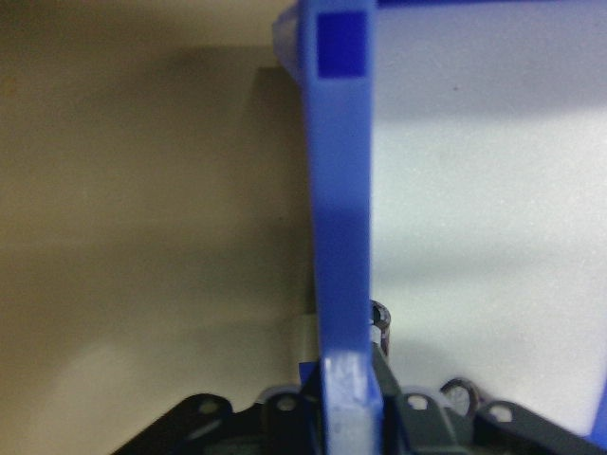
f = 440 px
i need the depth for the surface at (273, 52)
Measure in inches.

9.3 inches

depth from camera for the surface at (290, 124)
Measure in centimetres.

24.9 centimetres

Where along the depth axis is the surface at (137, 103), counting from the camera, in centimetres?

22.9 centimetres

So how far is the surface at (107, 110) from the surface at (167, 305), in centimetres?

11.5 centimetres

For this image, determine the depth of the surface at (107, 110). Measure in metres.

0.226 metres

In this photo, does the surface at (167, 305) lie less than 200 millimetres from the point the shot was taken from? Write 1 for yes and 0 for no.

0

